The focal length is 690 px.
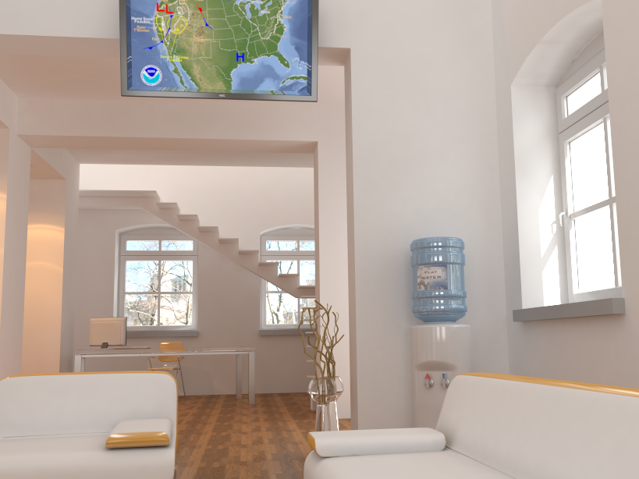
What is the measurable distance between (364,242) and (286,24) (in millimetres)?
1660

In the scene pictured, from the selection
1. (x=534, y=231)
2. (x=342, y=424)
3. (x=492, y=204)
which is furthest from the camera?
(x=342, y=424)

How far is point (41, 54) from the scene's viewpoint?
531cm

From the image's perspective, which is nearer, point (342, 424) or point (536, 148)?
point (536, 148)

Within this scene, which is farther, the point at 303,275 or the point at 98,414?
the point at 303,275

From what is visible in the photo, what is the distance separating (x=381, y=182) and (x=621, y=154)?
1.94 metres

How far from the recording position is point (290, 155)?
31.9ft

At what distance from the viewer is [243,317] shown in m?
11.2

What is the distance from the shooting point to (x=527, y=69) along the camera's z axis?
4.83m

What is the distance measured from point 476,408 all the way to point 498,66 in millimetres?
3327

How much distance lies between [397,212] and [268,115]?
9.89 feet

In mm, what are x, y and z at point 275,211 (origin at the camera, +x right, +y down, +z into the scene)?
(-733, -457, 11484)

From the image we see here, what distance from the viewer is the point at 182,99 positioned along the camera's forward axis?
7.45m

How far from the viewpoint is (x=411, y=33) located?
5291 mm

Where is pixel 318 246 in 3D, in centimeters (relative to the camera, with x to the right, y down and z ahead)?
(-1, 8, 752)

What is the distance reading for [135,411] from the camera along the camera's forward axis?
3.58m

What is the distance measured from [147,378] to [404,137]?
2619 millimetres

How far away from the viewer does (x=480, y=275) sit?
5.07 metres

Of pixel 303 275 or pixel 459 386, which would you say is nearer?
pixel 459 386

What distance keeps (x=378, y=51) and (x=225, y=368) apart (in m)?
7.02

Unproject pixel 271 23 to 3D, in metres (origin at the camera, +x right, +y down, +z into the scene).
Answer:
(-0.34, -1.54, 4.98)

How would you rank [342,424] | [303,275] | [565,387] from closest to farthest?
1. [565,387]
2. [342,424]
3. [303,275]

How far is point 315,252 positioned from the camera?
7.86m
